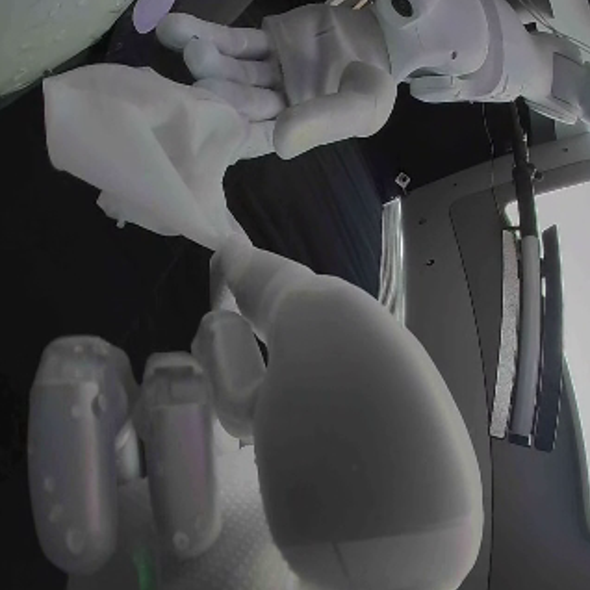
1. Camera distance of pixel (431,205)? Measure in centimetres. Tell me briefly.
The camera is separated from pixel (431,205) by 283.7 centimetres.
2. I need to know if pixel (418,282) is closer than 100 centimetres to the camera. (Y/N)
N
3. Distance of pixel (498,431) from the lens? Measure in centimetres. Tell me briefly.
Seen from the camera, pixel (498,431) lies at a depth of 35.3 centimetres.
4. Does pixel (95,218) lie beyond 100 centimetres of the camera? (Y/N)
N
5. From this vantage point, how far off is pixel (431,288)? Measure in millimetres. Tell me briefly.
Pixel (431,288) lies at roughly 2154 millimetres from the camera.
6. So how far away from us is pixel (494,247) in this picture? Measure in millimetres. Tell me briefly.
In camera coordinates, pixel (494,247) has a depth of 1925 millimetres.
